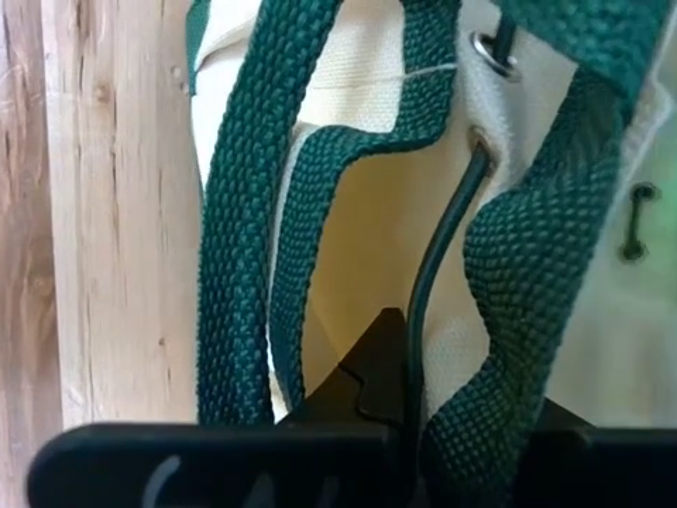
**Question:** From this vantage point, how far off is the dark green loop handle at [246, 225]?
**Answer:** 3.0 inches.

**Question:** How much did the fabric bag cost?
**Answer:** Can't tell from the photo.

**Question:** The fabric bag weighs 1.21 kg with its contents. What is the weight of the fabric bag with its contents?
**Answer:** 1.21 kg

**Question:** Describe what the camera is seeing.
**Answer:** A cream fabric bag with dark green woven straps and a dark cord threaded through metal eyelets fills most of the view. It rests beside or on a pale wooden surface with visible grain. Black gripper parts show along the bottom edge.

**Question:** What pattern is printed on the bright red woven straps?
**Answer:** The woven straps are dark green, not red, and have no printed pattern, just a woven texture.

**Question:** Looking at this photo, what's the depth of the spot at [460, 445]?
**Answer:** 2.5 inches.

